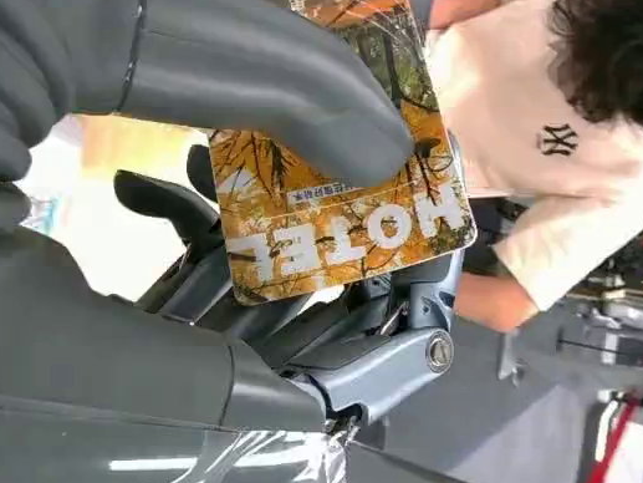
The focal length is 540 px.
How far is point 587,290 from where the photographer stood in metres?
2.12

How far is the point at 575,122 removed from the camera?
2.884 ft

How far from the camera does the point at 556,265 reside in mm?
893

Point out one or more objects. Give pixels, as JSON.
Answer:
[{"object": "card", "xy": [333, 224]}]

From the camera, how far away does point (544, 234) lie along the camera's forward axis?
90.8 cm

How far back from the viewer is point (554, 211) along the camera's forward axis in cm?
92.7
